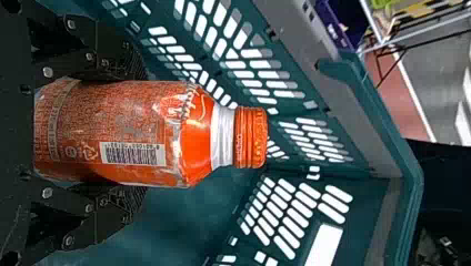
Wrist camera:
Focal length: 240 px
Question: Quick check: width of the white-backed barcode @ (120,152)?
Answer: The width across the white-backed barcode @ (120,152) works out to 1.2 cm.

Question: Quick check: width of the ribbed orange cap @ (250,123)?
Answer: The width across the ribbed orange cap @ (250,123) works out to 2.0 cm.

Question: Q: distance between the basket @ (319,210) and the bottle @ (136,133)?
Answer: The vector from the basket @ (319,210) to the bottle @ (136,133) has a length of 25.6 cm.

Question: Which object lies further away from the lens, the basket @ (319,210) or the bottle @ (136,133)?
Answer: Between the basket @ (319,210) and the bottle @ (136,133), the greater distance from the camera belongs to the basket.

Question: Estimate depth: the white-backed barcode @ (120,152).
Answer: Relative to the camera, the white-backed barcode @ (120,152) sits at a depth of 13.3 cm.

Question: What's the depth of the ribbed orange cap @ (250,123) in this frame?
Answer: Looking through the camera, the ribbed orange cap @ (250,123) is about 14.5 cm away.

